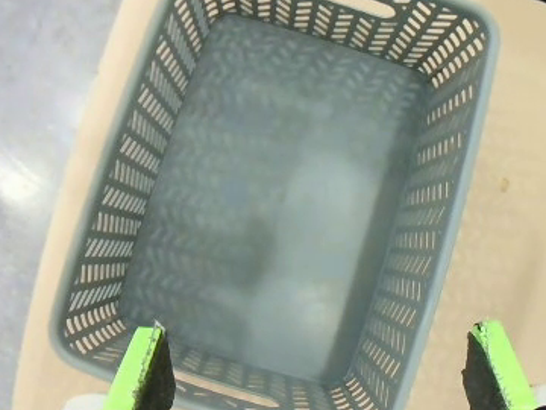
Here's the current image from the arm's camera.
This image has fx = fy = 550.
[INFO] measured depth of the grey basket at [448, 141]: 0.38 metres
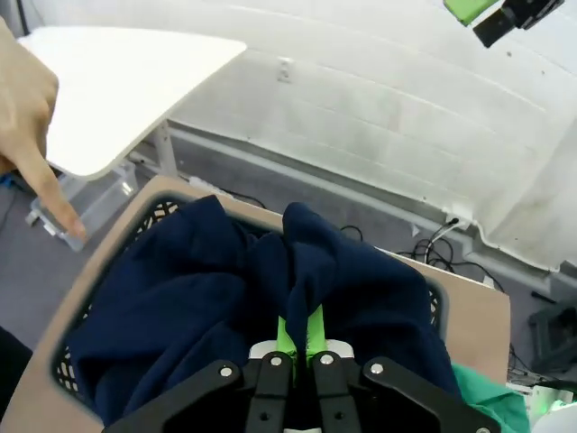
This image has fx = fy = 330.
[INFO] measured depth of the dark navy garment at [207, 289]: 0.15 metres
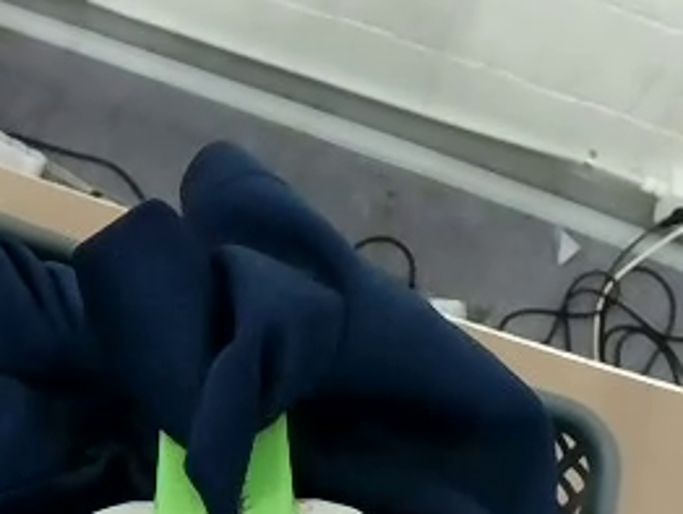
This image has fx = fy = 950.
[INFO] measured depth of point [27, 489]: 0.15 metres
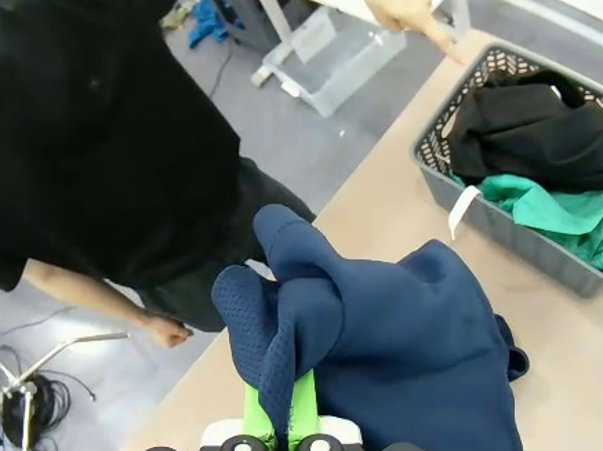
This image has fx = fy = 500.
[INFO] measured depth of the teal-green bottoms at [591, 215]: 0.50 metres
